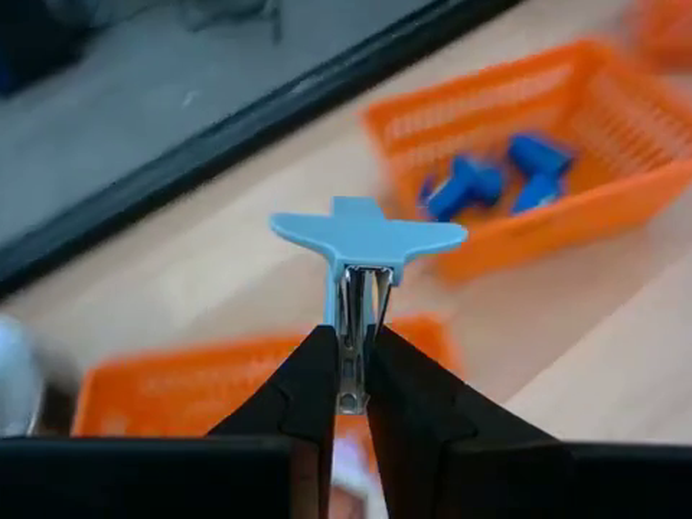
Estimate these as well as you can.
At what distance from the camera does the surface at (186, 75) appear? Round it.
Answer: 201 cm
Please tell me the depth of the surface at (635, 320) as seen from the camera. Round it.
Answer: 25 cm
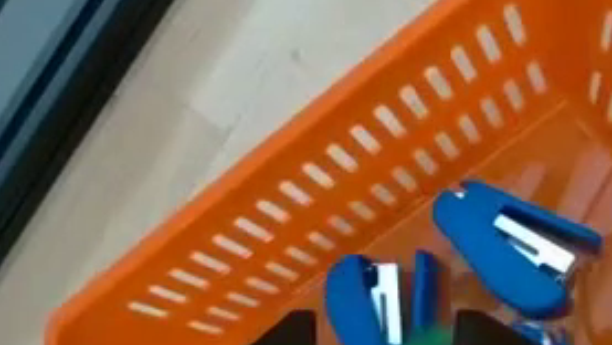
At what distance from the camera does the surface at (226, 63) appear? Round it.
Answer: 24 cm
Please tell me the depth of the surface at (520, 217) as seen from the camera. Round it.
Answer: 17 cm
